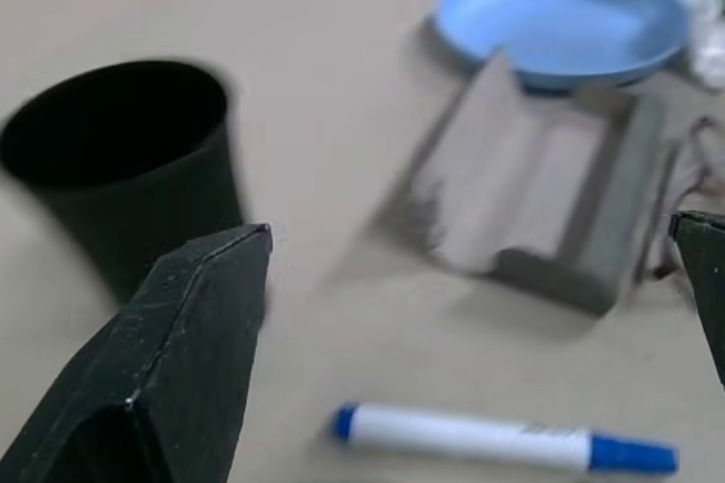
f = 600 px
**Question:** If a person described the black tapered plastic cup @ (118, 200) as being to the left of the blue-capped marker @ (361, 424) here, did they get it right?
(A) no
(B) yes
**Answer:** (B)

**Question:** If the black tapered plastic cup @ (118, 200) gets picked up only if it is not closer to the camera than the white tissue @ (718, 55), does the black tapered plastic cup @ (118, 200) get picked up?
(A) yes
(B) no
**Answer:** (B)

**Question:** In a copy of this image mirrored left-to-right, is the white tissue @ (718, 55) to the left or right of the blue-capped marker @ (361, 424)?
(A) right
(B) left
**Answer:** (B)

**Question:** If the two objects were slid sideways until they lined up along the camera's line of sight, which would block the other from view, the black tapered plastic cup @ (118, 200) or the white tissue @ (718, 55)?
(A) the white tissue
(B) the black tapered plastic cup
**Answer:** (B)

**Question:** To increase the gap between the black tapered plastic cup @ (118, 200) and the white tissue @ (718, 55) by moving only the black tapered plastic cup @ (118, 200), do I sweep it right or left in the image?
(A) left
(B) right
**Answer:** (A)

